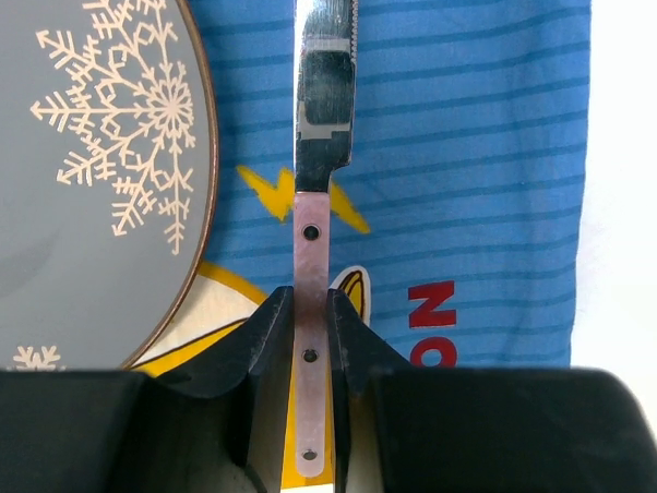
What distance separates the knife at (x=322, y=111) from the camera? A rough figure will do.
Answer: 12 centimetres
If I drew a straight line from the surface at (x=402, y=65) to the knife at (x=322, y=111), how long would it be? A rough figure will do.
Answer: 5 centimetres
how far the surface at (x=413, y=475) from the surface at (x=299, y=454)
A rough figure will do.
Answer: 16 centimetres
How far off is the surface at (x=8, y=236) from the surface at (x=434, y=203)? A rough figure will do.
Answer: 16 centimetres
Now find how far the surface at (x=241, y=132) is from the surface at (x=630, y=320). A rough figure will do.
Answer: 18 centimetres
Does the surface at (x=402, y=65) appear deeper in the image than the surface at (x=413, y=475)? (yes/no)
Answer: yes
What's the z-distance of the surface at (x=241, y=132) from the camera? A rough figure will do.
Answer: 15 centimetres
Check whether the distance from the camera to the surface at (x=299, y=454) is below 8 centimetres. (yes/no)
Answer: no
